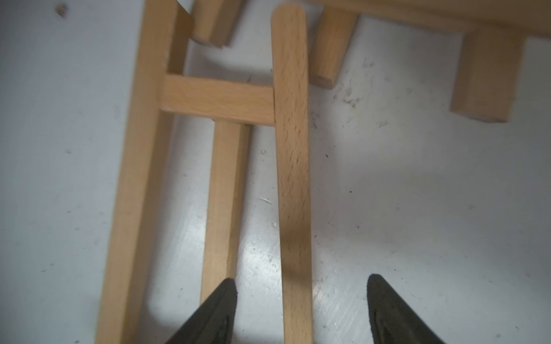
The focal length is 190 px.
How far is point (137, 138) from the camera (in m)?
0.116
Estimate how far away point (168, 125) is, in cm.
12.3
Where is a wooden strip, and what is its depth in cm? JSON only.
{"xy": [289, 35], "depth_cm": 10.0}
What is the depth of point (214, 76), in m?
0.136
